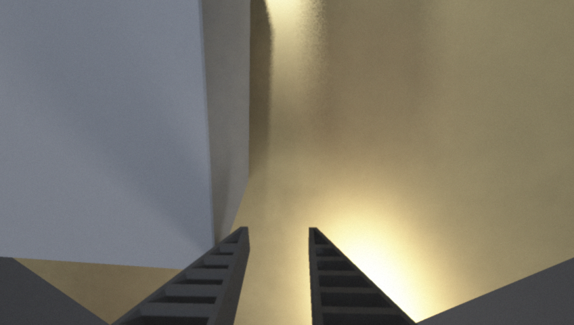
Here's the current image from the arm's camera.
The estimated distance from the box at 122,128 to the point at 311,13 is 5.2 inches.
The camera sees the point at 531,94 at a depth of 7.0 inches.
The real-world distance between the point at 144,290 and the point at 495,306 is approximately 56.2 inches.
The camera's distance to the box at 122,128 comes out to 3.7 inches.
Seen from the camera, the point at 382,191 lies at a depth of 8.3 inches.
